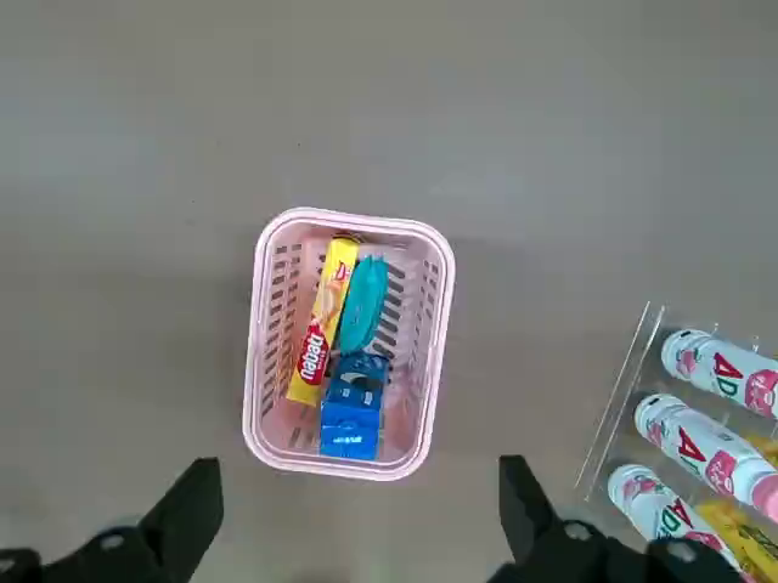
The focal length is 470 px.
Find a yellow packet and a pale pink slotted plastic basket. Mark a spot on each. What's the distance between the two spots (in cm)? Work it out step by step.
Yellow packet: at (342, 254), depth ≈ 52.2 cm
Pale pink slotted plastic basket: at (280, 425), depth ≈ 54.9 cm
Difference across the image ≈ 21.2 cm
Depth difference = 54.9 − 52.2 = 2.7 cm
Distance = √(difference across the image² + depth difference²) = √(21.2² + 2.7²) = 21.4 cm
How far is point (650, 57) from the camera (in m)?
0.582
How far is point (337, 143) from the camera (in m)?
0.597
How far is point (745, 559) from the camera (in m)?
0.568
